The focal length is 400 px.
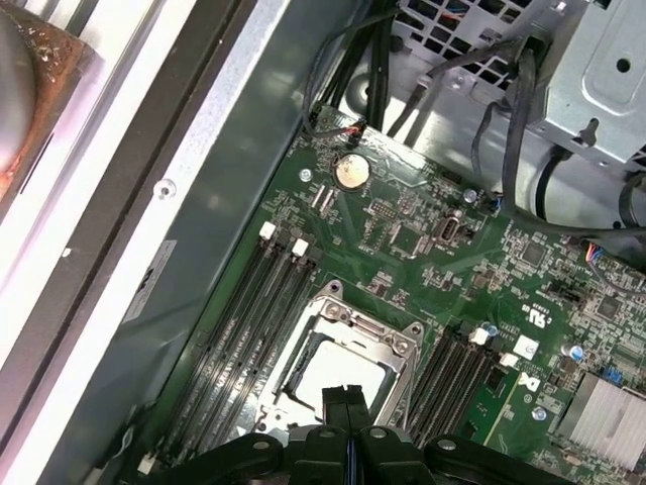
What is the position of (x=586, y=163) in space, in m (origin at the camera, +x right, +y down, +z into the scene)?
(0.175, -0.055, 0.260)

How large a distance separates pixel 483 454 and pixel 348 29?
0.209 metres

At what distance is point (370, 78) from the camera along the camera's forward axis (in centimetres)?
25.3

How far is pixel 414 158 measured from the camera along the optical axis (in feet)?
0.799

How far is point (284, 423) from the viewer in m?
0.234

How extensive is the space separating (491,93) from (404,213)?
10.1cm

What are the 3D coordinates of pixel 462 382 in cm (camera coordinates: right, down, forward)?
(8.5, 8.1, 23.9)

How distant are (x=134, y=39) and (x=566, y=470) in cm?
38.7

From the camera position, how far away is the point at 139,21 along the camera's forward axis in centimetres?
25.8

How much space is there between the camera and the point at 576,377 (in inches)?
9.70

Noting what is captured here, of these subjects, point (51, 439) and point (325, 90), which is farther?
point (325, 90)

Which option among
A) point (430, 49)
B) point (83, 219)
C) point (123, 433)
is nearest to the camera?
point (83, 219)

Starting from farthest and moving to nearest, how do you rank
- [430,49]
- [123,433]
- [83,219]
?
1. [430,49]
2. [123,433]
3. [83,219]

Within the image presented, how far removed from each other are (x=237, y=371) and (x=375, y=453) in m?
0.154

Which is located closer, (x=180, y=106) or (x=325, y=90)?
(x=180, y=106)

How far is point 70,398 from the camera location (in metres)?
0.089

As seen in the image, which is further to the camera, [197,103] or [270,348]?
[270,348]

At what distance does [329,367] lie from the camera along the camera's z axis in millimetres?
232

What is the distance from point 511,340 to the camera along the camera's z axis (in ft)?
0.803

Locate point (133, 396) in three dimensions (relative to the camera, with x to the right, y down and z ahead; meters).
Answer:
(-0.093, 0.074, 0.197)

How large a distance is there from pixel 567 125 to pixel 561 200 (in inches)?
4.43

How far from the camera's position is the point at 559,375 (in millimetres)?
245

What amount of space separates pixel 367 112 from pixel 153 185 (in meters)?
0.191
